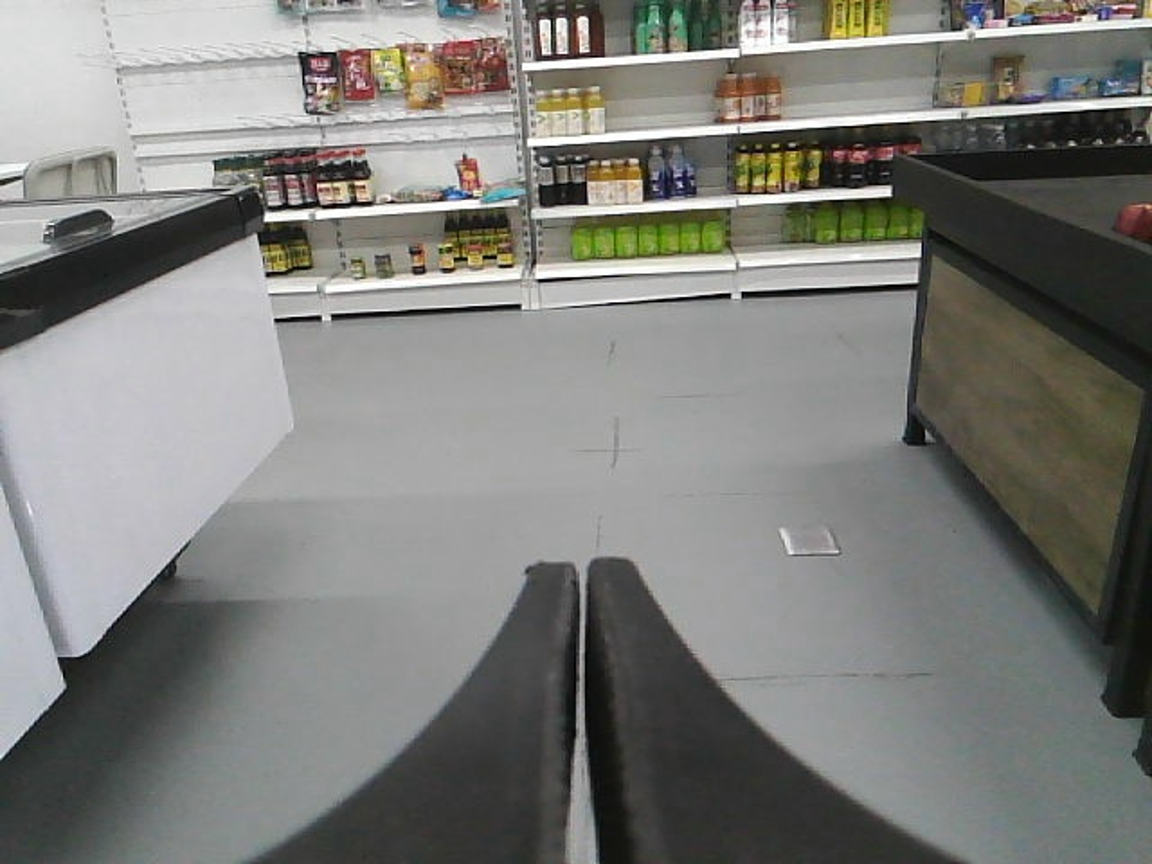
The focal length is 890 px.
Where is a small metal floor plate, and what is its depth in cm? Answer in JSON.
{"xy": [810, 539], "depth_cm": 198.0}
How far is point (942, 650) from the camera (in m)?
1.596
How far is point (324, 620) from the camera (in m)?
1.817
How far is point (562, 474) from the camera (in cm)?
237.9
